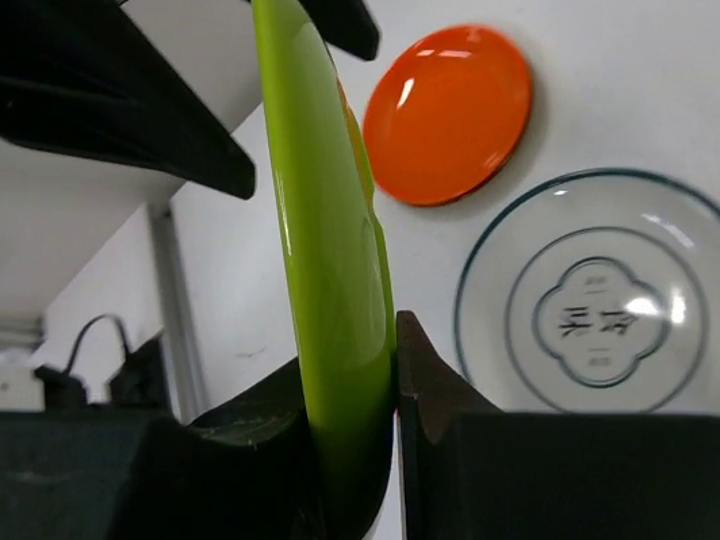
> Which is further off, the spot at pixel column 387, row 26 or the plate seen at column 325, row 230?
The spot at pixel column 387, row 26.
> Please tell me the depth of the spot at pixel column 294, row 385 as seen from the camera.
Around 9.2 centimeters.
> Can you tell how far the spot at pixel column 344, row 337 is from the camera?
Around 8.4 centimeters.
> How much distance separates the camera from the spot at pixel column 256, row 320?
Around 52.8 centimeters.
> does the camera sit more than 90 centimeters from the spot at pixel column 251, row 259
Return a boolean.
False
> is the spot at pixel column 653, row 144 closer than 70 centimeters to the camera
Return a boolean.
True
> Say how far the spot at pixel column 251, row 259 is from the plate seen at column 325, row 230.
Around 48.7 centimeters.
